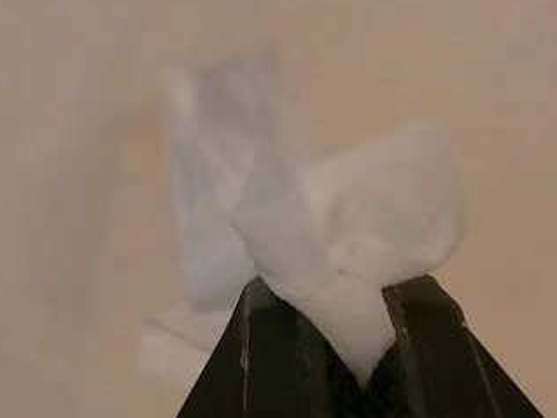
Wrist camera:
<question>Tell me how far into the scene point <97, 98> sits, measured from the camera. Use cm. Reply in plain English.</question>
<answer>In this image, the depth of point <97, 98> is roughly 21.5 centimeters.</answer>
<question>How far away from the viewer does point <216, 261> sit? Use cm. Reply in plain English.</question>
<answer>By my estimate, point <216, 261> is 10.2 centimeters from the camera.</answer>
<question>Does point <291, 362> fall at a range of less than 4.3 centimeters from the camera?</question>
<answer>No.</answer>
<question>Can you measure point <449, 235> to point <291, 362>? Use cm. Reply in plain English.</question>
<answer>Point <291, 362> lies at a distance from point <449, 235> of about 2.6 centimeters.</answer>
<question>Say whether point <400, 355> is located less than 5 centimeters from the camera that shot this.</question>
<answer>No.</answer>
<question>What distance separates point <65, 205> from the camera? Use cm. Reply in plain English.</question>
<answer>Point <65, 205> is at a depth of 19.2 centimeters.</answer>
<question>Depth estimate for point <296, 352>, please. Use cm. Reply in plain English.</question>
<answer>In this image, the depth of point <296, 352> is roughly 6.8 centimeters.</answer>
